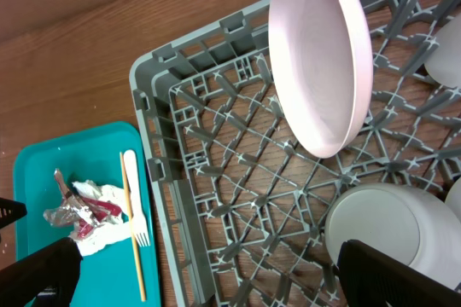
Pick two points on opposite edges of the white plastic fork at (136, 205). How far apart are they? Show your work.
Physical span ≈ 15.5 cm
Opposite edges: (127, 151), (143, 245)
Span in the image = √((143 - 127)² + (245 - 151)²) = 95 px
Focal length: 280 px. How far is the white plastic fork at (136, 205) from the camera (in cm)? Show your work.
Distance from the camera = focal length × physical span / span in the image = 280 × 15.5 / 95 = 45.7 cm
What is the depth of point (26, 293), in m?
0.069
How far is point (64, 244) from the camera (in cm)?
8.7
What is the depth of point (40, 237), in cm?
52.1
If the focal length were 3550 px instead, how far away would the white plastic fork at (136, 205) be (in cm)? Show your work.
Distance from the camera = focal length × physical span / span in the image = 3550 × 15.5 / 95 = 579.2 cm
